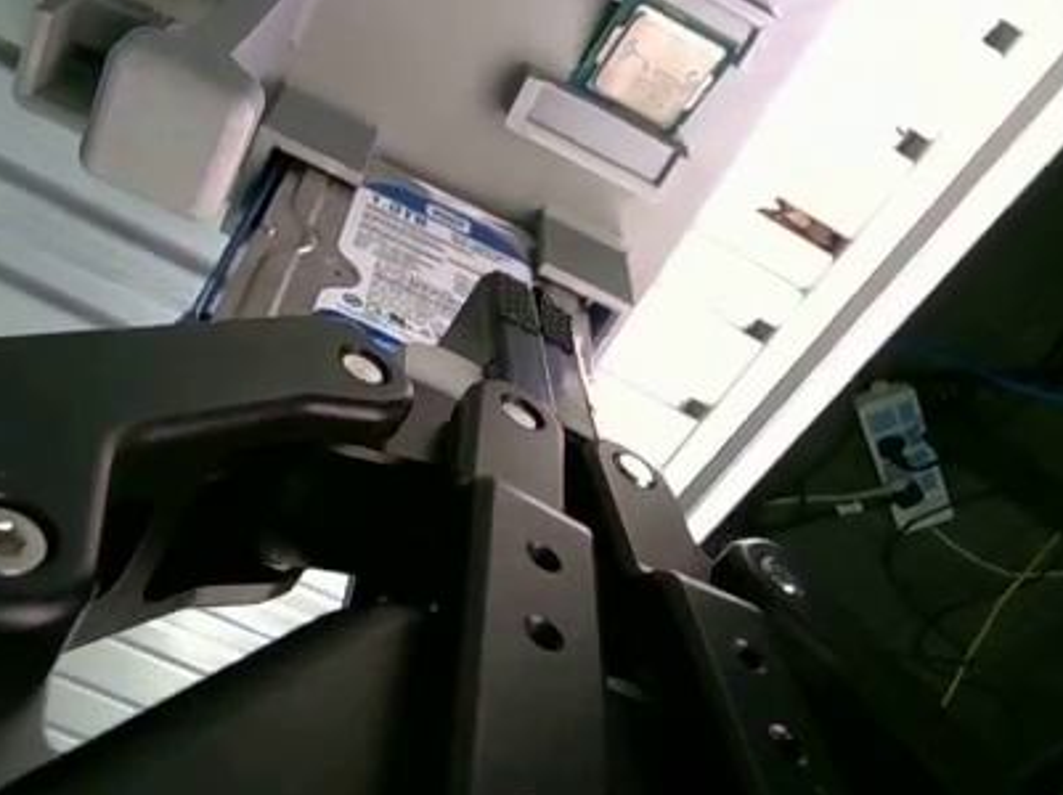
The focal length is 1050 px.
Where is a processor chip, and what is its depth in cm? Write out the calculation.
Pixel: (653, 62)
Edges: (603, 37), (705, 94)
Size in the image = √((705 − 603)² + (94 − 37)²) = 117 px
True size ≈ 3.6 cm
Depth = focal length × true size ÷ size in the image = 1050 × 3.6 ÷ 117 = 32.3 cm
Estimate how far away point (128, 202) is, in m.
0.366
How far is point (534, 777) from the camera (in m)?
0.071
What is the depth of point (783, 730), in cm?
8.8
